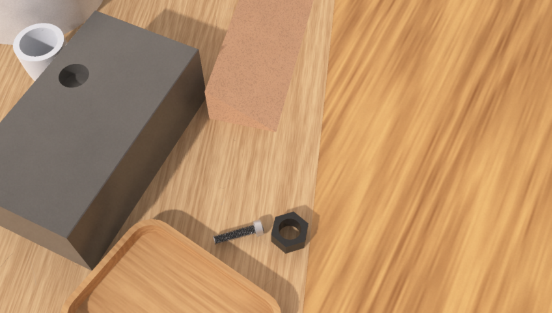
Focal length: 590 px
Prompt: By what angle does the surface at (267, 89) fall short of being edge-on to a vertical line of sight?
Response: 57 degrees

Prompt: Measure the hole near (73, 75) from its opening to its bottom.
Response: 1 cm

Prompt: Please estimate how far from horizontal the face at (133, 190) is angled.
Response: 90 degrees

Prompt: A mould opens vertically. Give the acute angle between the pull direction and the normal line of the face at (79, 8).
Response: 83 degrees

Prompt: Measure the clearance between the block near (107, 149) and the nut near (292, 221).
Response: 8 cm

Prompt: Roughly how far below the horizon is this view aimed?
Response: 60 degrees

